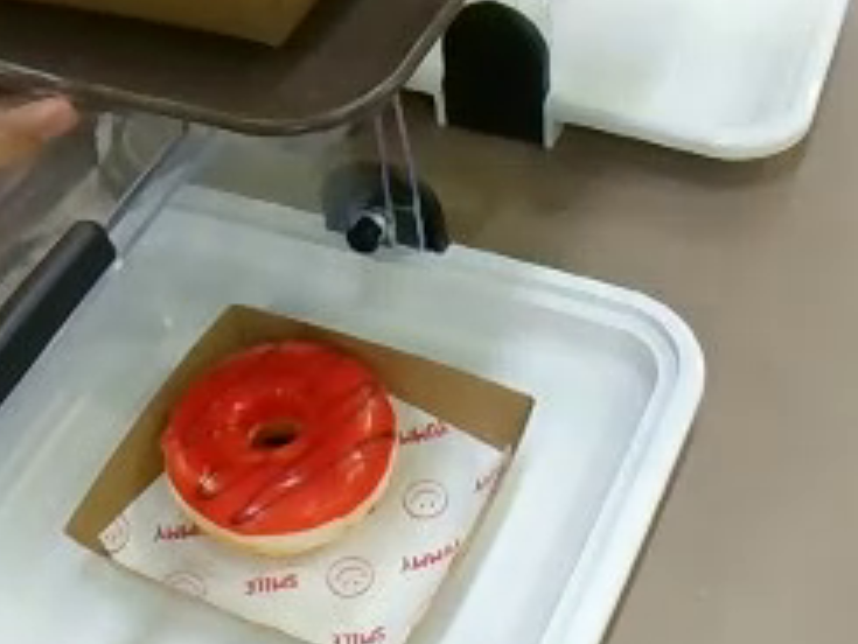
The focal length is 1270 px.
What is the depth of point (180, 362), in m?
0.554
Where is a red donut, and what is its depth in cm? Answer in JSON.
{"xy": [278, 446], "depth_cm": 49.5}
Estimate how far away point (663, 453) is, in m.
0.474
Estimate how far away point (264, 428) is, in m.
0.495
